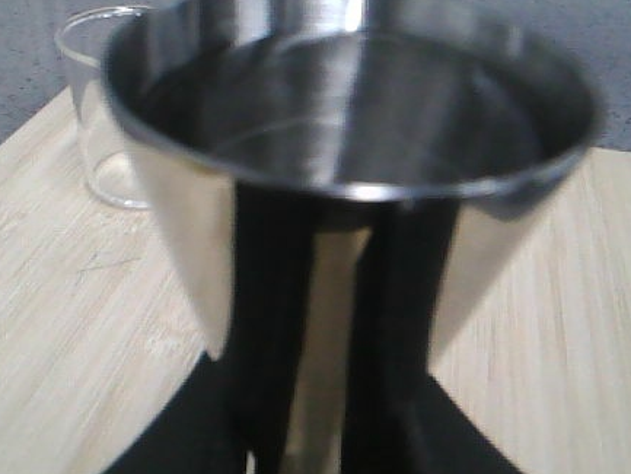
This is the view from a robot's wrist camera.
What's farther from the viewpoint: the surface at [400, 379] or the surface at [624, 31]? Comparing the surface at [400, 379] with the surface at [624, 31], the object at greater depth is the surface at [624, 31].
What's farther from the viewpoint: the surface at [373, 470] or the surface at [42, 149]? Comparing the surface at [373, 470] with the surface at [42, 149], the object at greater depth is the surface at [42, 149].
What's farther from the viewpoint: the surface at [31, 21] or the surface at [512, 451]? Comparing the surface at [31, 21] with the surface at [512, 451], the object at greater depth is the surface at [31, 21].
I'd like the distance from the camera to the surface at [217, 244]. Give it in centimeters. The surface at [217, 244] sits 6 centimetres from the camera.
I need the actual distance from the surface at [400, 379] to the surface at [373, 470], not the on-screen one. Give it in centimeters. The straight-line distance between the surface at [400, 379] and the surface at [373, 470] is 1 centimetre.
